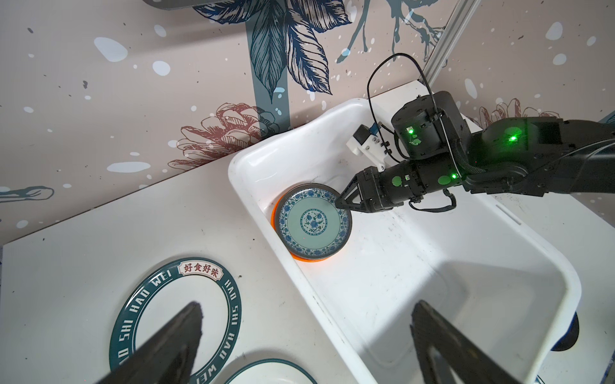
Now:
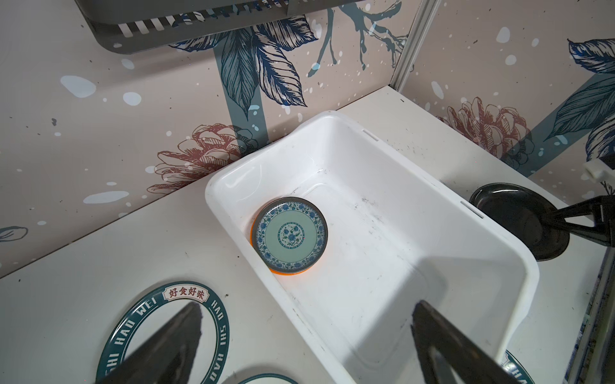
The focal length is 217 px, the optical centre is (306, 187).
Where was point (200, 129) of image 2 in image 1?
[224, 107]
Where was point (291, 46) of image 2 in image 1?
[323, 28]
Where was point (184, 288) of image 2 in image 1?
[198, 264]
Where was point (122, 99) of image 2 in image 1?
[152, 68]
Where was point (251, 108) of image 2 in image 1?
[276, 90]
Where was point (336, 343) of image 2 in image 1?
[348, 338]
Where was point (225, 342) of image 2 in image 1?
[236, 322]
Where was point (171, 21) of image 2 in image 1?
out of view
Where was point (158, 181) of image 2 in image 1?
[179, 156]
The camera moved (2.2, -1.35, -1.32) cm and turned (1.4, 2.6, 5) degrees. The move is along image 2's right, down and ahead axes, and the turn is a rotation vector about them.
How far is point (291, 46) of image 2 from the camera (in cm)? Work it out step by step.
Match in image 1: (323, 28)
Lens distortion: small, but non-square pixels can throw off triangulation
Estimated depth ~ 48.5 cm
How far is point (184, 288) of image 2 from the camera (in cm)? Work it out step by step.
Match in image 1: (198, 264)
Lens distortion: small
With the camera's turn undone = (198, 264) rotated by (-1.4, -2.6, -5) degrees = (192, 282)
Disparity in x = 192 - 184 = 8 px, too small to triangulate
Estimated depth ~ 37.6 cm
